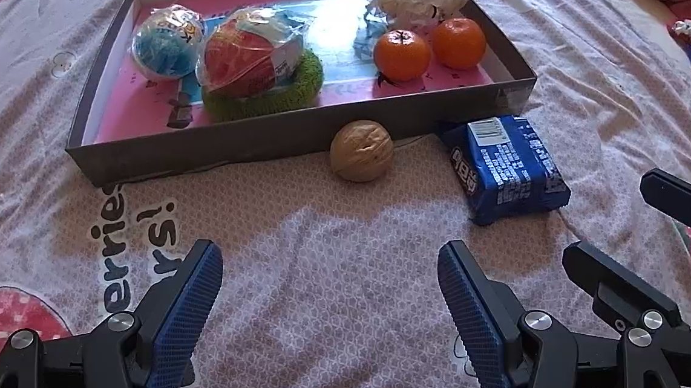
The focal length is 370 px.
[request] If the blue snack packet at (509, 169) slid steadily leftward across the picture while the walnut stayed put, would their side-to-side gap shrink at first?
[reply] Yes.
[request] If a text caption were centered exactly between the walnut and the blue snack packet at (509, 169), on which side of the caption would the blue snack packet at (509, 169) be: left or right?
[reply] Right.
